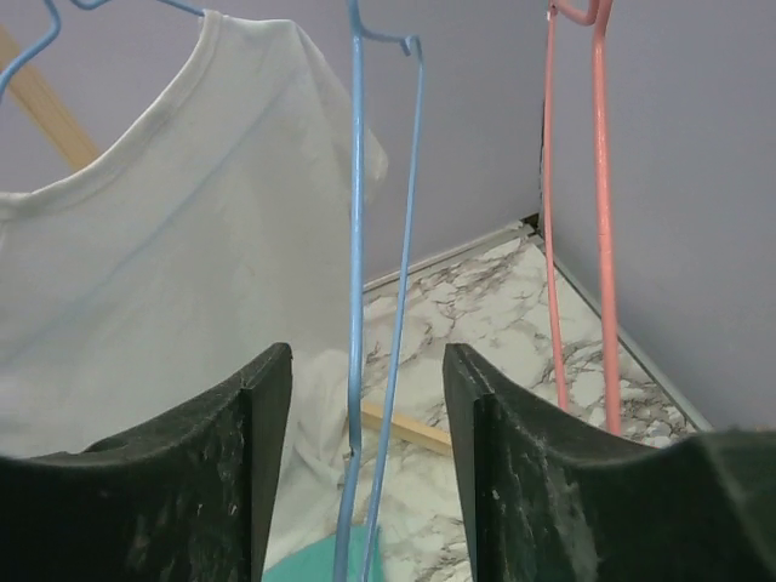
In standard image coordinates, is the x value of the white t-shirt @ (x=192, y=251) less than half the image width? yes
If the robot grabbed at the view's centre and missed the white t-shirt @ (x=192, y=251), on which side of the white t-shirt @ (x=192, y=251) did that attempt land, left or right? right
